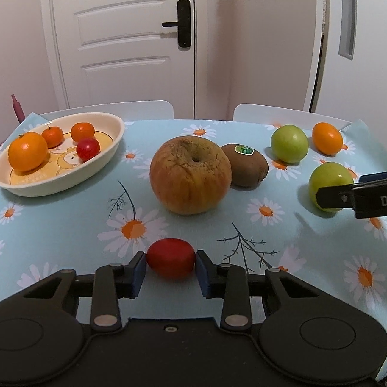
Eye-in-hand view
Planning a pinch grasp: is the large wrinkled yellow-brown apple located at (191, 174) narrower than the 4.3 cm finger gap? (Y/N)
N
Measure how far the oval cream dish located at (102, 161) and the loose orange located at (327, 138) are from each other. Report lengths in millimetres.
Looks like 328 mm.
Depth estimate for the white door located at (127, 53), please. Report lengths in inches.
37.8 in from the camera.
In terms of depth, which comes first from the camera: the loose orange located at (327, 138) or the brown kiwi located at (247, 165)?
I'd say the brown kiwi.
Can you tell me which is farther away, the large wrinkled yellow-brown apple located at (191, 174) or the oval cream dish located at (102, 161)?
The oval cream dish is the farther one.
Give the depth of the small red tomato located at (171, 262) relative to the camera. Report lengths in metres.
It's about 0.142 m away.
